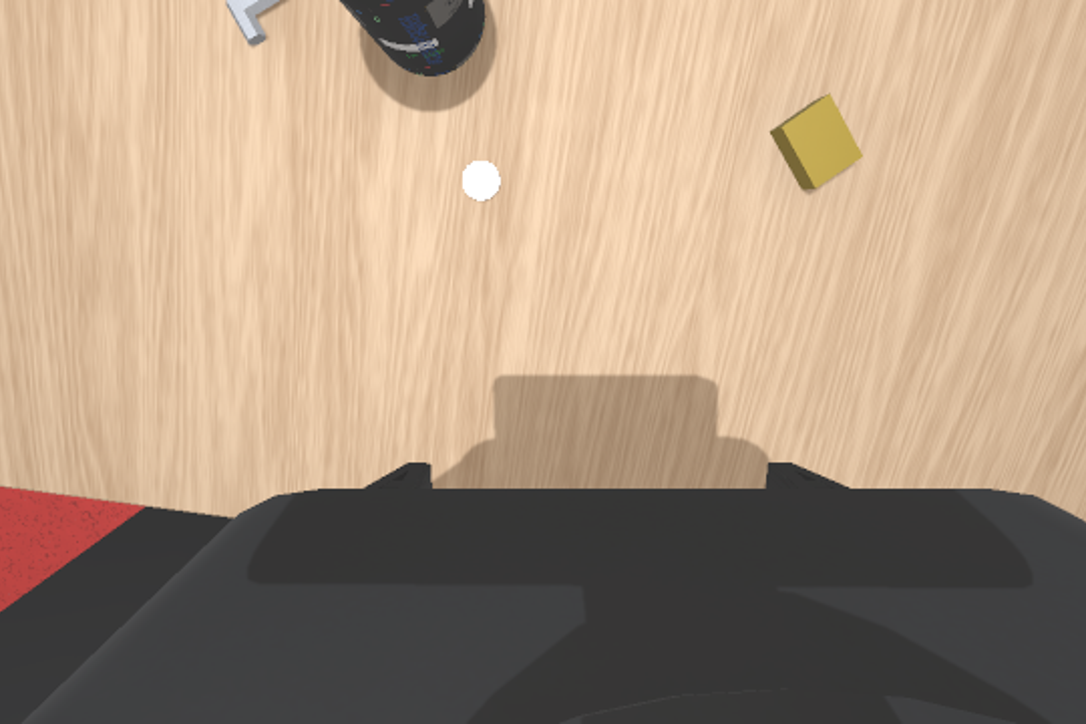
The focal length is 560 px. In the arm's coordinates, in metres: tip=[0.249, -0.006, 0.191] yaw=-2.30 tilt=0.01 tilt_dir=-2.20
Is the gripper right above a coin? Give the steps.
Coin: pixel (481, 179)
Where the gripper would land: (563, 338)
Gap right in the picture ≈ -0.041 m
Gap up in the picture ≈ 0.082 m
Picture right, in the arm's axes = (cos(yaw), sin(yaw)) = (cos(-2.30), sin(-2.30)) = (-0.666, -0.746)
Picture up, in the arm's axes = (-sin(yaw), cos(yaw)) = (0.746, -0.666)
Move = gap right × picture right + gap up × picture up = -0.041 × (-0.666, -0.746) + 0.082 × (0.746, -0.666) = (0.088, -0.024) m
Goal = tip + move = (0.249, -0.006) + (0.088, -0.024) = (0.337, -0.030) m
Length of the move = √(0.088² + (-0.024)²) = 0.091 m
Lined up (within 0.02 m)? 0.091 ≥ 0.02, so no
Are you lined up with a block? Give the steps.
Block: pixel (815, 143)
Where the gripper would land: (563, 338)
Gap right in the picture ≈ 0.118 m
Gap up in the picture ≈ 0.096 m
Picture right, in the arm's axes = (cos(yaw), sin(yaw)) = (cos(-2.30), sin(-2.30)) = (-0.666, -0.746)
Picture up, in the arm's axes = (-sin(yaw), cos(yaw)) = (0.746, -0.666)
Move = gap right × picture right + gap up × picture up = 0.118 × (-0.666, -0.746) + 0.096 × (0.746, -0.666) = (-0.007, -0.152) m
Goal = tip + move = (0.249, -0.006) + (-0.007, -0.152) = (0.242, -0.158) m
Length of the move = √((-0.007)² + (-0.152)²) = 0.152 m
Lined up (within 0.02 m)? 0.152 ≥ 0.02, so no
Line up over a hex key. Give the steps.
Hex key: pixel (248, 17)
Where the gripper would land: (563, 338)
Gap right in the picture ≈ -0.146 m
Gap up in the picture ≈ 0.153 m
Picture right, in the arm's axes = (cos(yaw), sin(yaw)) = (cos(-2.30), sin(-2.30)) = (-0.666, -0.746)
Picture up, in the arm's axes = (-sin(yaw), cos(yaw)) = (0.746, -0.666)
Move = gap right × picture right + gap up × picture up = -0.146 × (-0.666, -0.746) + 0.153 × (0.746, -0.666) = (0.211, 0.007) m
Goal = tip + move = (0.249, -0.006) + (0.211, 0.007) = (0.460, 0.001) m
Length of the move = √(0.211² + 0.007²) = 0.211 m
Lined up already (within 0.02 m)? 0.211 ≥ 0.02, so no
